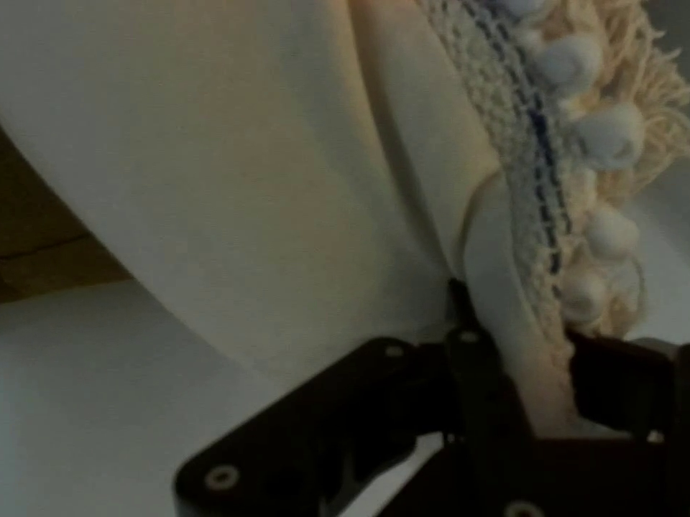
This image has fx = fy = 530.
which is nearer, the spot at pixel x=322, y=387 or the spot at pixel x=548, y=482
The spot at pixel x=548, y=482.
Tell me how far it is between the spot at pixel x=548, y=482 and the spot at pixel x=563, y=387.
3.7 cm.
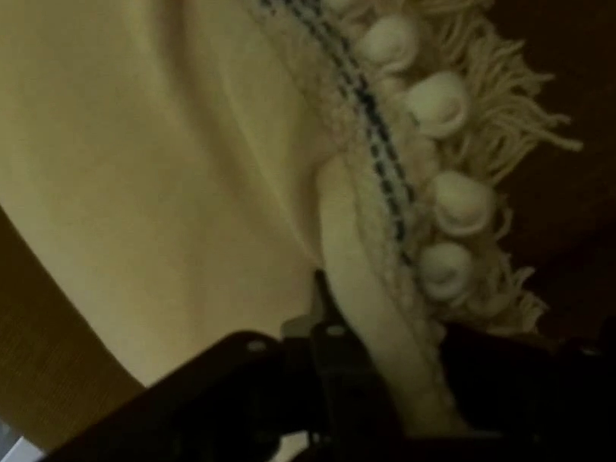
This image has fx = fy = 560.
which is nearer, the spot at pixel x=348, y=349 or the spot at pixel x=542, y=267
The spot at pixel x=348, y=349.
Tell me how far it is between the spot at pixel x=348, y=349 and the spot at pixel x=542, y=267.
39.4 cm.
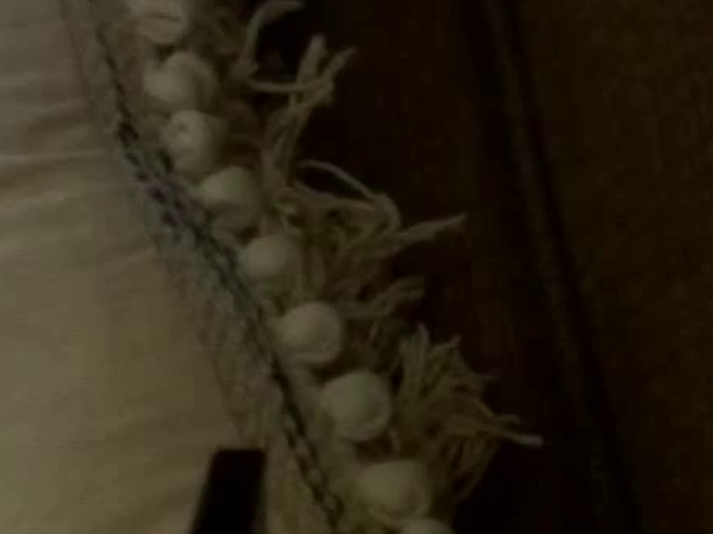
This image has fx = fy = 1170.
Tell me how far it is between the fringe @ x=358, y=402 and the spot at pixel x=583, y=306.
5.8 cm.
